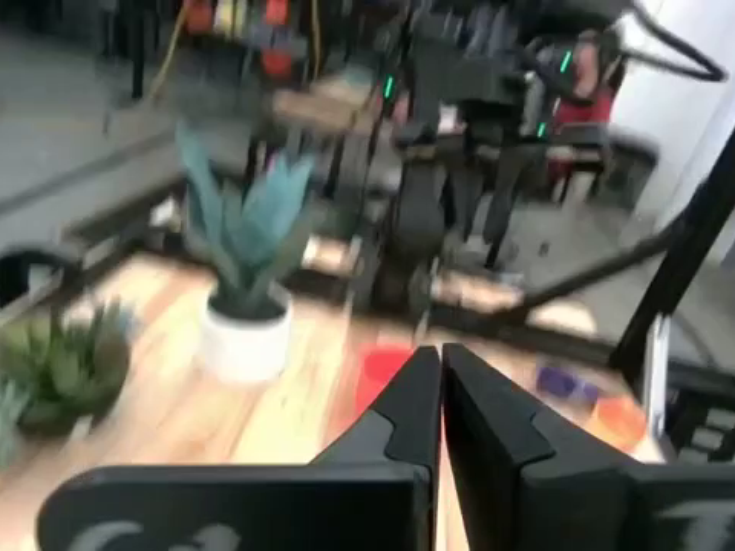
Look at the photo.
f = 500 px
**Question:** The red cup at (383, 361) sits on which side of the fingers, left or right?
**Answer:** left

**Question:** What's the along-axis gap between the gripper tips and the red cup at (383, 361)? [cm] Just the number.
**Answer:** 37.7

